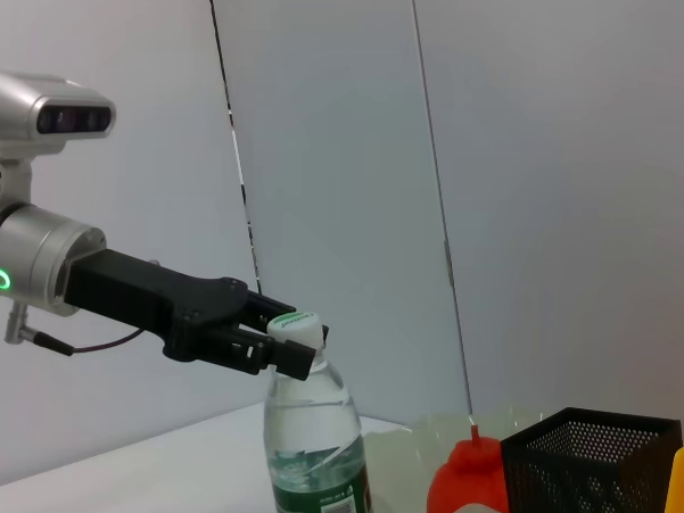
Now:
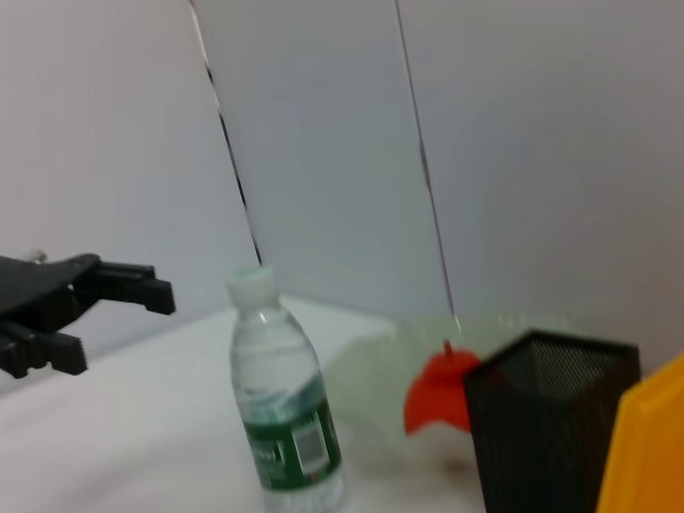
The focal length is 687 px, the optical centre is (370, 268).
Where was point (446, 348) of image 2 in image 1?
[473, 433]
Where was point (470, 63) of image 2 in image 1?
[499, 166]
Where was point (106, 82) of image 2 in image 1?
[145, 180]
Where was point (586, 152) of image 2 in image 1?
[613, 248]
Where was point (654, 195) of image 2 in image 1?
[682, 289]
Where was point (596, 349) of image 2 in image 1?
[635, 424]
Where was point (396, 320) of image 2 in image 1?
[411, 425]
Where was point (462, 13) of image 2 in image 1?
[493, 121]
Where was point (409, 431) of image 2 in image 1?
out of view
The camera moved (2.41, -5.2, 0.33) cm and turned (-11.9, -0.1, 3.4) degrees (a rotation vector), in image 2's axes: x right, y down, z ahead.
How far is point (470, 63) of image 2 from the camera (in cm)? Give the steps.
Match in image 1: (499, 166)
Lens distortion: small
With the camera's turn undone = (499, 166) rotated by (11.9, 0.1, -3.4) degrees = (496, 5)
Disparity in y = 5 - 63 = -58 px
Pixels from centre = 5 - 268 = -263 px
Depth = (focal length * move down - pixels from centre * move ahead) / disparity = (687 * (-5.2) - (-263) * 0.33) / (-58) = (-3572.4 - (-86.79)) / (-58) = -3485.61 / (-58) = 60.1 cm
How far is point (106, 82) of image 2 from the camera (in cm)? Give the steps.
Match in image 1: (145, 180)
Lens distortion: small
With the camera's turn undone = (145, 180) rotated by (11.9, 0.1, -3.4) degrees = (126, 43)
Disparity in y = 43 - 82 = -39 px
Pixels from centre = 43 - 268 = -225 px
Depth = (focal length * move down - pixels from centre * move ahead) / disparity = (687 * (-5.2) - (-225) * 0.33) / (-39) = (-3572.4 - (-74.25)) / (-39) = -3498.15 / (-39) = 89.7 cm
